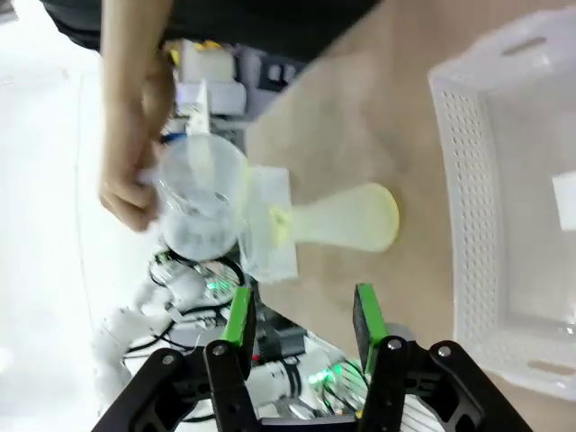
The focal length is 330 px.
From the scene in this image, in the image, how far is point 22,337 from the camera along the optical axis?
3493 millimetres

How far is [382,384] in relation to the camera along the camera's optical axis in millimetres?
83

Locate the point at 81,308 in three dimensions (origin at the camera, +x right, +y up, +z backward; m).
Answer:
(-3.041, -1.278, -3.972)

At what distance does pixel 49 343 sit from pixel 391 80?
5.360m

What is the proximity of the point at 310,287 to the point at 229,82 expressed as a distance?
3.062 m

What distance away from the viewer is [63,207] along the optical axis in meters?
3.848

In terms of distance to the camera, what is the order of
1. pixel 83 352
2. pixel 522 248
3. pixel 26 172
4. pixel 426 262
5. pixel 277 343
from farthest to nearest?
pixel 83 352
pixel 26 172
pixel 277 343
pixel 426 262
pixel 522 248

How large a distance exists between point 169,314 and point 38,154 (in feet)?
14.594

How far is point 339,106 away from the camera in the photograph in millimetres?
574

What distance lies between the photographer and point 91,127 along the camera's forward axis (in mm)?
3958

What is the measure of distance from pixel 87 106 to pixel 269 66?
3.295m

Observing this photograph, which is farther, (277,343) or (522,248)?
(277,343)

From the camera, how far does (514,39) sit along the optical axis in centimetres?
19.8

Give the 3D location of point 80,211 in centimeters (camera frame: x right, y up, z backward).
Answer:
(-295.3, 13.3, -395.5)

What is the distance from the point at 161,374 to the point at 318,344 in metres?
1.002

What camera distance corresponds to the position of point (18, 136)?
11.338 ft

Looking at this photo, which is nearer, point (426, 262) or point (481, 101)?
point (481, 101)

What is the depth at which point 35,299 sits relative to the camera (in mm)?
3649

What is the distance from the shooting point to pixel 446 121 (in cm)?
28.1

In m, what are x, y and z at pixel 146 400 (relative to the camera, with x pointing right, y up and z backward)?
(-0.041, -0.051, -0.077)

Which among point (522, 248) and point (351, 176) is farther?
point (351, 176)

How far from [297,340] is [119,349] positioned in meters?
1.613

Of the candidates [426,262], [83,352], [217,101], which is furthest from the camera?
[83,352]
